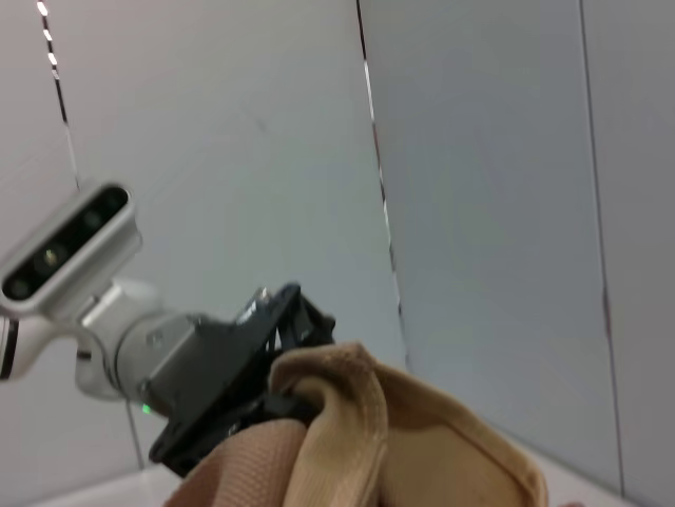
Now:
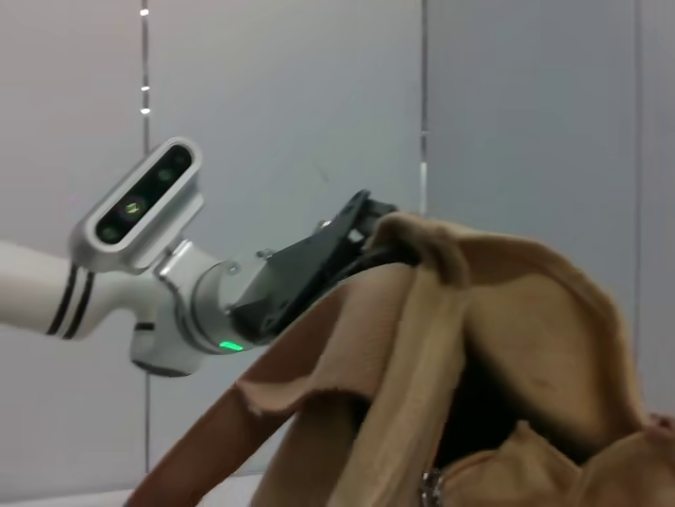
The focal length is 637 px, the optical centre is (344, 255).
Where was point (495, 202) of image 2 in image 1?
[446, 131]
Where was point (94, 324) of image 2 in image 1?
[29, 362]
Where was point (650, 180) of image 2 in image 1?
[601, 95]
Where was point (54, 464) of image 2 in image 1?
[44, 472]
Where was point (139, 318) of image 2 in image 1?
[80, 345]
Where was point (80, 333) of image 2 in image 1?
[15, 373]
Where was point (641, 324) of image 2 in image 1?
[608, 248]
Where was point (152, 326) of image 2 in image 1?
[90, 358]
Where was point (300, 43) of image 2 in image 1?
out of view
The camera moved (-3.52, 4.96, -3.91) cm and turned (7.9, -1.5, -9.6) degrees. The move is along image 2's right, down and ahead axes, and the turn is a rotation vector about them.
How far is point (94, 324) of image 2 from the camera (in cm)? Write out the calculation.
Match in image 1: (29, 362)
Lens distortion: small
Corrected for the turn = (29, 362) rotated by (-7.9, 1.5, 9.6) degrees = (20, 398)
Disparity in x = 20 - 94 = -74 px
Pixels from centre = 20 - 344 = -324 px
Depth = (focal length × move right - pixels from centre × move ahead) / disparity = (637 × (-3.52) - (-324) × (-3.91)) / (-74) = (-2242.24 - 1266.84) / (-74) = -3509.08 / (-74) = 47.4 cm
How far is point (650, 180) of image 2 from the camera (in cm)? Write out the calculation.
Match in image 1: (601, 95)
Lens distortion: small
Corrected for the turn = (601, 95) rotated by (-7.9, 1.5, 9.6) degrees = (631, 230)
Disparity in y = 230 - 180 = 50 px
Pixels from centre = 230 - 255 = -25 px
Depth = (focal length × move down - pixels from centre × move ahead) / disparity = (637 × 4.96 - (-25) × (-3.91)) / 50 = (3159.52 - 97.75) / 50 = 3061.77 / 50 = 61.2 cm
